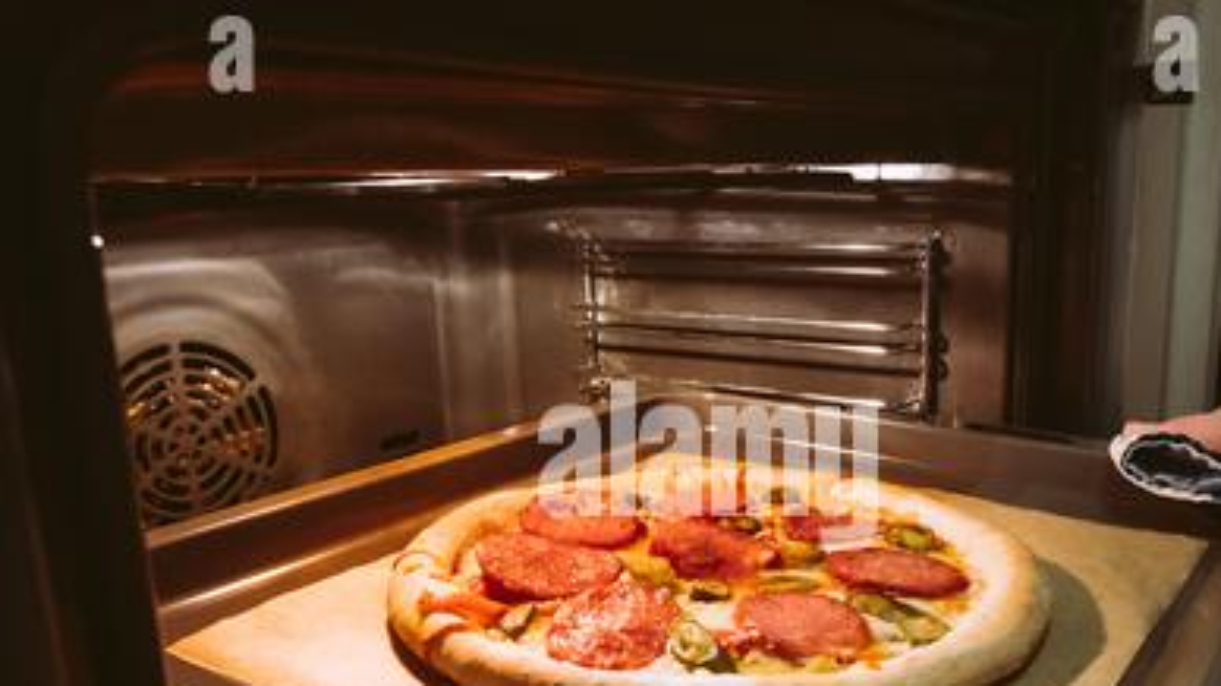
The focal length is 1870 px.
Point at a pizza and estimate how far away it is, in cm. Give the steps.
Location: (715, 599)
Edges: (388, 599), (1043, 605)
Apparent size = sqrt((1043 - 388)^2 + (605 - 599)^2) = 655 px
Physical size: about 30.5 cm
Depth = focal length * physical size / apparent size = 1870 * 30.5 / 655 = 87.1 cm
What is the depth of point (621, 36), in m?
0.634
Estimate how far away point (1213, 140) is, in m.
1.131
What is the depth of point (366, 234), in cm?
113.3
